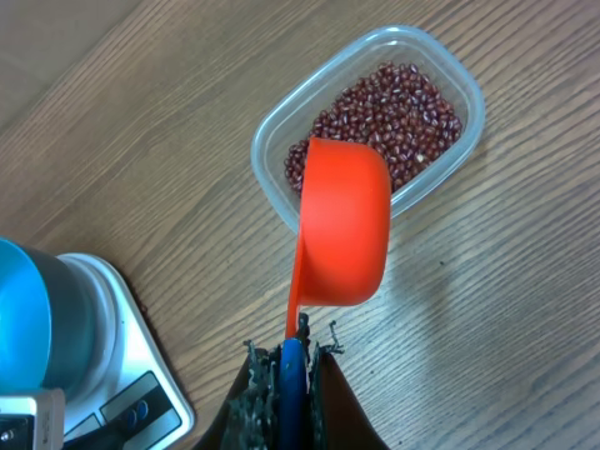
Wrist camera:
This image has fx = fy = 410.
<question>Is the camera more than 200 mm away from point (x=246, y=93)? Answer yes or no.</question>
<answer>Yes.</answer>
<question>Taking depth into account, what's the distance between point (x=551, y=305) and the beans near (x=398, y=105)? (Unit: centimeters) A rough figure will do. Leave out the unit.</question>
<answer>19</answer>
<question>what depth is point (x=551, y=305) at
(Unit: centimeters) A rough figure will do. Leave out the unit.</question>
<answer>29</answer>
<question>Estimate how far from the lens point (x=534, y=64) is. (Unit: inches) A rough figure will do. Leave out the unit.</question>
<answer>13</answer>
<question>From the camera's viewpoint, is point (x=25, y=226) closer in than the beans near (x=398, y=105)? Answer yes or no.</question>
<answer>No.</answer>
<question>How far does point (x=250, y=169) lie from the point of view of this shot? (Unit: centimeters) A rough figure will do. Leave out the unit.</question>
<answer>39</answer>
